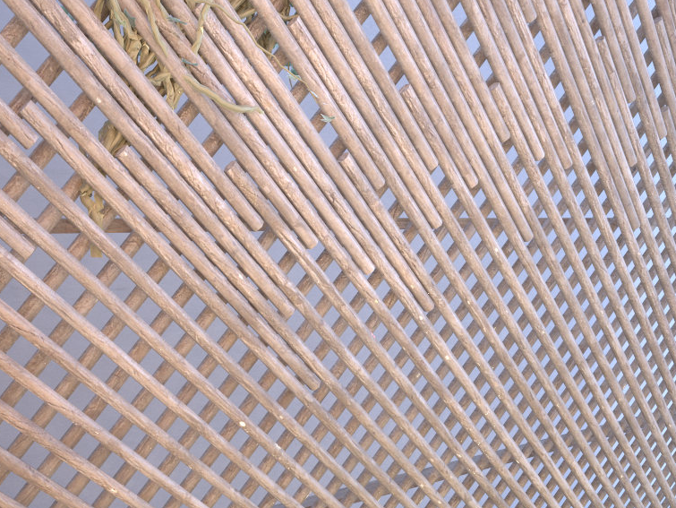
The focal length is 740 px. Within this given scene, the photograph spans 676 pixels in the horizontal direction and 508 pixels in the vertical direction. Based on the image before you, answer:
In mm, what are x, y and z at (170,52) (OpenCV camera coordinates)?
(-329, -368, 1661)

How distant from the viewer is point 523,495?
246 centimetres

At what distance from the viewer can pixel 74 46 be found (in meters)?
1.56

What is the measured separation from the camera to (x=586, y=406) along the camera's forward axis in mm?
2612

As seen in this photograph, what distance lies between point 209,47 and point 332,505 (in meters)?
1.12

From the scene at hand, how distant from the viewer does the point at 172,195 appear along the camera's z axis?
1676 millimetres

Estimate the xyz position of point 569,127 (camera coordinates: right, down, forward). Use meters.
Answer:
(0.70, -0.35, 2.48)

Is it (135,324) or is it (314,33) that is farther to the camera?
(314,33)

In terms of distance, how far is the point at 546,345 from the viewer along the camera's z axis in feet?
8.03

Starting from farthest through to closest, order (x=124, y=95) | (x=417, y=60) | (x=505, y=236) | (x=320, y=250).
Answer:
(x=505, y=236), (x=320, y=250), (x=417, y=60), (x=124, y=95)

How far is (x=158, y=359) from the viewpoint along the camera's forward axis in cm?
312

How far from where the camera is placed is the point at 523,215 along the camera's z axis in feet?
7.60

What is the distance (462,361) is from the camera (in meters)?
3.92

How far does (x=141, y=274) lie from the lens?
1634mm

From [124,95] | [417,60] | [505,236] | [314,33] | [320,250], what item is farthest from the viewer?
[505,236]

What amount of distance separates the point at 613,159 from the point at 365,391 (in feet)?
5.30

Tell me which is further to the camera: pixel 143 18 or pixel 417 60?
pixel 417 60

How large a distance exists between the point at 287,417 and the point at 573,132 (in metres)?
1.27

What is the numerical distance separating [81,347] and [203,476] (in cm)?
141

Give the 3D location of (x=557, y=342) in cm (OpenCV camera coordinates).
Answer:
(124, 48, 425)

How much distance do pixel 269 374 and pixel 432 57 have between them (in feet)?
2.81

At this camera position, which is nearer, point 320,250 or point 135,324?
point 135,324

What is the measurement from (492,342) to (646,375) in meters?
0.89
